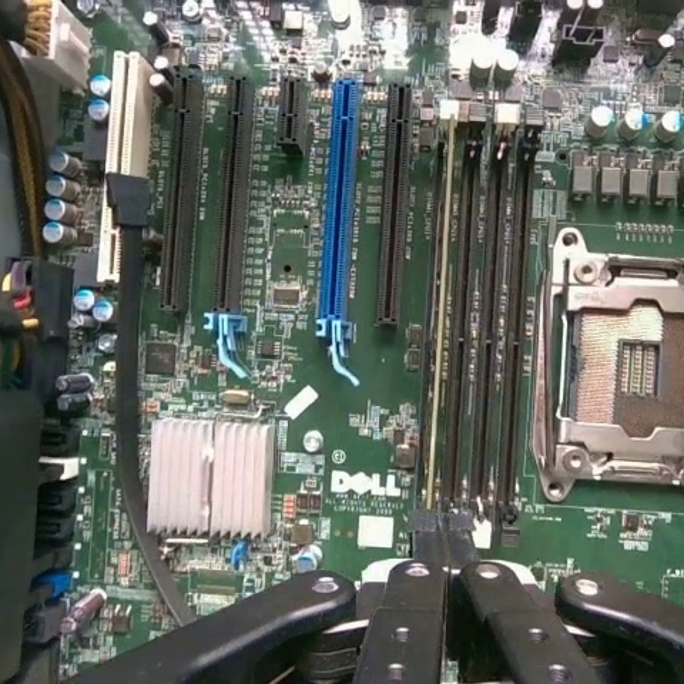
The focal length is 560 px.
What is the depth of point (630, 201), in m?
0.21
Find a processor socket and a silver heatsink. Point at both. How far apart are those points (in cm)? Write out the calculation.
Processor socket: pixel (637, 349), depth ≈ 21.0 cm
Silver heatsink: pixel (210, 466), depth ≈ 20.7 cm
Difference in the image plane ≈ 16.5 cm
Depth difference = 21.0 - 20.7 = 0.3 cm
Total distance = √(difference in the image plane² + depth difference²) = √(16.5² + 0.3²) = 16.5 cm
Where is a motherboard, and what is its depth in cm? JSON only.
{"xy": [552, 341], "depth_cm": 21.1}
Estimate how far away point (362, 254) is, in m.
0.22
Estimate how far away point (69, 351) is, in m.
0.22
